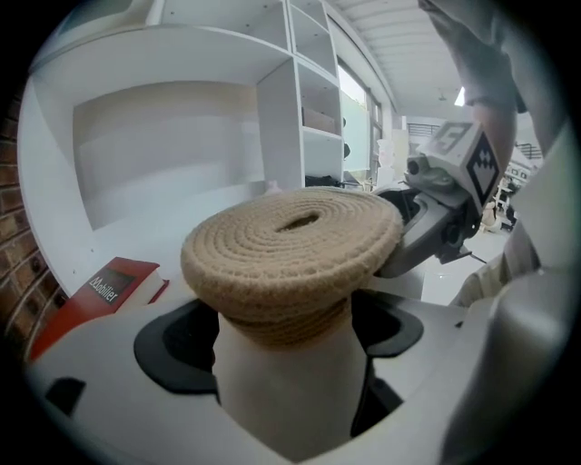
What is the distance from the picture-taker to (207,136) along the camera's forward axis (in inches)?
17.36

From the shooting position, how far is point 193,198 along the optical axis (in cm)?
41.7

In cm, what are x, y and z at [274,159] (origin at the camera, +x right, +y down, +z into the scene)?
(-5.9, -26.4, 47.4)

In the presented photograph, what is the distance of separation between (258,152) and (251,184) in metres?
0.211

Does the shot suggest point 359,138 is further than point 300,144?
Yes

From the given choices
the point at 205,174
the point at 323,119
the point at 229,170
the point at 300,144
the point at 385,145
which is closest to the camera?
the point at 300,144

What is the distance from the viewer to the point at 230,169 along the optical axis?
1.828ft

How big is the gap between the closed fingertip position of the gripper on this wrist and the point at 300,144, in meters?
0.410

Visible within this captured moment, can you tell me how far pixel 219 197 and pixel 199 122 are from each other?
327mm

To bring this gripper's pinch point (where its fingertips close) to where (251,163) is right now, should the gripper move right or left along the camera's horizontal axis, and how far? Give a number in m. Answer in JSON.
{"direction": "left", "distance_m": 0.197}

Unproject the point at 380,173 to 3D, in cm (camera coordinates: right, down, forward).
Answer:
(165.2, -102.8, 213.0)

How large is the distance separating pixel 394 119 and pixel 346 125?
2728mm

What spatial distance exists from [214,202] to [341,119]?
24.46 inches

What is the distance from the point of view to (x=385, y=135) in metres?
2.719

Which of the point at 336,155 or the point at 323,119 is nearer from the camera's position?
the point at 323,119

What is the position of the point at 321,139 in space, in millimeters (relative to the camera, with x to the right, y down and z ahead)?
(134, -389, 515)

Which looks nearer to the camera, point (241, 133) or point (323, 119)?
point (323, 119)

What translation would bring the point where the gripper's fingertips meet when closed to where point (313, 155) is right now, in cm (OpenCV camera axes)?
(10.8, -42.4, 51.6)

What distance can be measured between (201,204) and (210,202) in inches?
1.38

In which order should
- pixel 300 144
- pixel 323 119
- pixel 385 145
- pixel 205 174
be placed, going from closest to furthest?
pixel 300 144 → pixel 323 119 → pixel 205 174 → pixel 385 145

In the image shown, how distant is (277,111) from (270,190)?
0.280 meters

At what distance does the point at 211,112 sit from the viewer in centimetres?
41.1

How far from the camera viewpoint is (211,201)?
0.465m

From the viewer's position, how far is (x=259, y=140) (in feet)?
1.980

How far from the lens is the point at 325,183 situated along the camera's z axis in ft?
1.950

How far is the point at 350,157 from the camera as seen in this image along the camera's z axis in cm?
201.7
